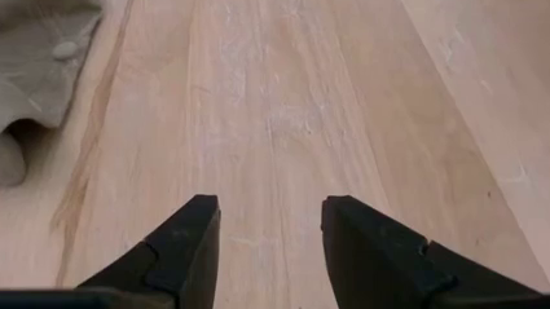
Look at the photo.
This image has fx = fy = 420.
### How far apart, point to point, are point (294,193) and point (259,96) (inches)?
2.6 in.

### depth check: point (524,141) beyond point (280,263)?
Yes.

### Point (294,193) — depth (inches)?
7.6 in.

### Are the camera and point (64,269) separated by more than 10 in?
No.

